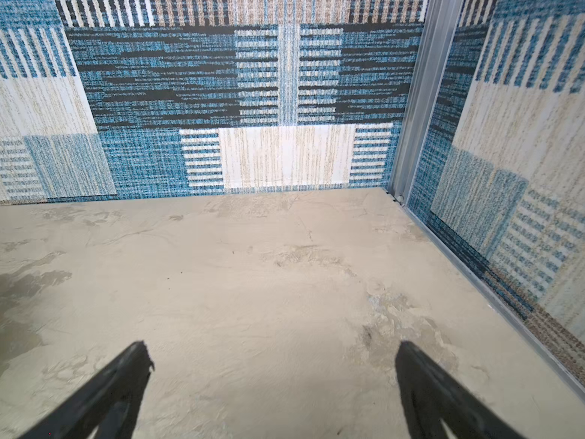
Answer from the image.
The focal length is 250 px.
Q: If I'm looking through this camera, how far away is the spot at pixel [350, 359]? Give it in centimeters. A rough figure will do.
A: Around 23 cm
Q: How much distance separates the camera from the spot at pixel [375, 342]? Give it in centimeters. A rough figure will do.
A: Around 24 cm
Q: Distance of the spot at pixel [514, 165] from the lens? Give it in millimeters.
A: Around 324 mm
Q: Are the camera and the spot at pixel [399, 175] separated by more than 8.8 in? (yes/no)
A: Yes
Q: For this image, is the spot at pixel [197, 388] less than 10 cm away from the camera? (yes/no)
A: No
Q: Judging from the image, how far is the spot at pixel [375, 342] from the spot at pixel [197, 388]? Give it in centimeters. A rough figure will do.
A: Around 16 cm
